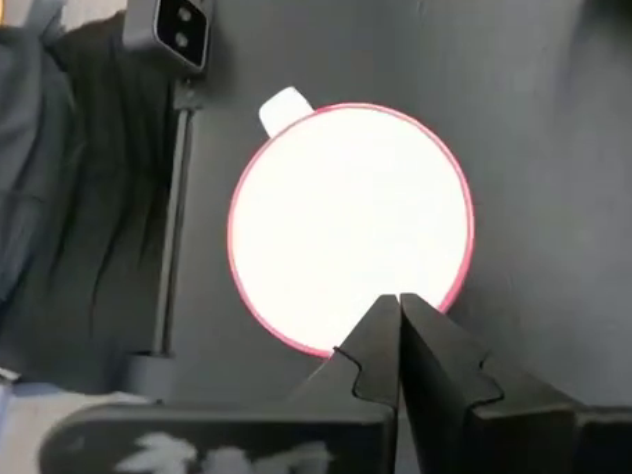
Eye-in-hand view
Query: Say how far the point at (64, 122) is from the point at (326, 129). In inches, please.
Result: roughly 20.4 inches
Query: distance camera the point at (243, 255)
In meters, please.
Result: roughly 0.157 meters
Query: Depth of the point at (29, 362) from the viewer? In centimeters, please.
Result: roughly 54.0 centimeters
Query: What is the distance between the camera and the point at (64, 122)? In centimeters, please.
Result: roughly 56.1 centimeters
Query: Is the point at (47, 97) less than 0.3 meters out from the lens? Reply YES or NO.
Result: NO
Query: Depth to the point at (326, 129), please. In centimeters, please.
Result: roughly 15.4 centimeters
